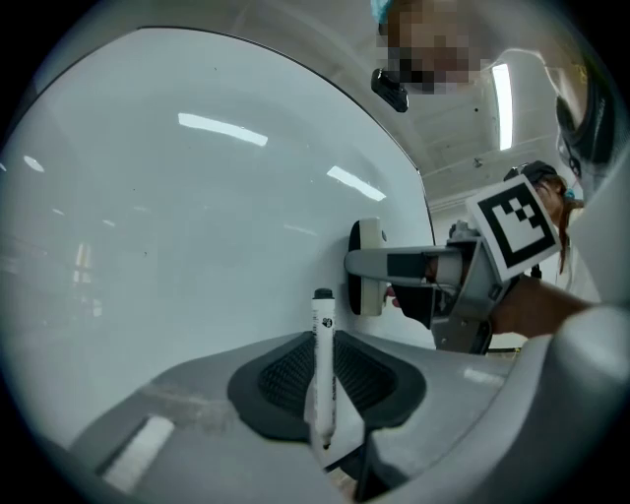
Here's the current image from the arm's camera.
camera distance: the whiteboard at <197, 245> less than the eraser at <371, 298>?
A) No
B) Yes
B
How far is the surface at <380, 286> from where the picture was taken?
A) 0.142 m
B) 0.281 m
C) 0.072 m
A
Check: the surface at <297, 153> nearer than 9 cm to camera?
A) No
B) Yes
A
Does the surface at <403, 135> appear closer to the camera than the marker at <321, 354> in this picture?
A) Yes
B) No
B
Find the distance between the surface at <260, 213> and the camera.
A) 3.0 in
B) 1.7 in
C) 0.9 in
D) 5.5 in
D
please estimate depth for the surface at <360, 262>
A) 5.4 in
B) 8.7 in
A
